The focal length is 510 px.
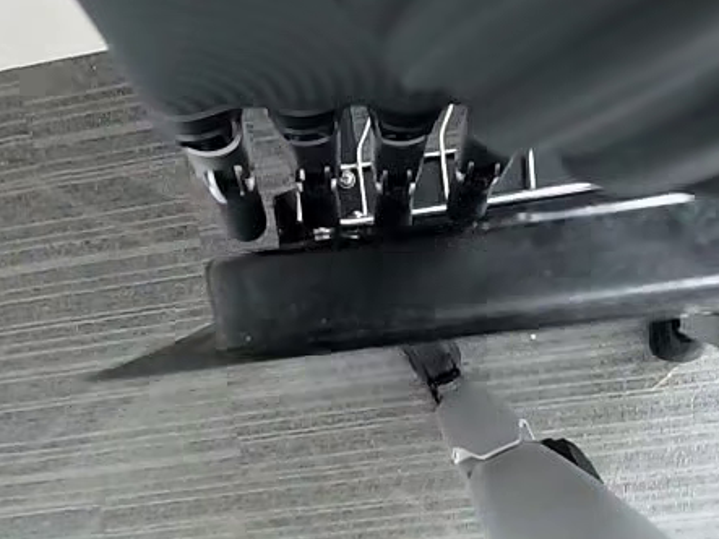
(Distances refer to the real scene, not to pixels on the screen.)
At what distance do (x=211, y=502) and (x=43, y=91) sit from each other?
59.8cm

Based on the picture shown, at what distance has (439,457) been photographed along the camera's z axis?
0.678m

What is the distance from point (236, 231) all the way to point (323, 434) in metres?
0.606

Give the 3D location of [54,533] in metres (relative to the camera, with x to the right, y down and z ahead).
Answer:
(-0.454, 0.394, 0.743)

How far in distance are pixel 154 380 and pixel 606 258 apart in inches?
28.08

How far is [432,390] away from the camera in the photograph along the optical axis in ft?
2.171

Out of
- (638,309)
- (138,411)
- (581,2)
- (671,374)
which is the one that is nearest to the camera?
(581,2)

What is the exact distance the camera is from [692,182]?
6.4 centimetres

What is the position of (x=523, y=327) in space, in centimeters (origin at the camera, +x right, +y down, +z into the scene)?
(3.6, 1.3, 10.9)

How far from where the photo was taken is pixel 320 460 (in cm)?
69.7

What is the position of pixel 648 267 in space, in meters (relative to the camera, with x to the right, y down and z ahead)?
(0.061, 0.000, 0.102)

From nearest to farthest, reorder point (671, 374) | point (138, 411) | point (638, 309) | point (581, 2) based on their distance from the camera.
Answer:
1. point (581, 2)
2. point (638, 309)
3. point (671, 374)
4. point (138, 411)

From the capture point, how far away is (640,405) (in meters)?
0.647

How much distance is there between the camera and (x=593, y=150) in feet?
0.199

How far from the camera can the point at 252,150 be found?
0.656 meters

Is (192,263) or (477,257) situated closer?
(477,257)

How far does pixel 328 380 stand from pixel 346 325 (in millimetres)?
594

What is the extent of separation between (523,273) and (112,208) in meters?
0.692

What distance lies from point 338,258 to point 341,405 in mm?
606

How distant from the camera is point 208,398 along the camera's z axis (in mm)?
705

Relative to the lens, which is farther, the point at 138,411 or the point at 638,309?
the point at 138,411

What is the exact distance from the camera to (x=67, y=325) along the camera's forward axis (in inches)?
28.17
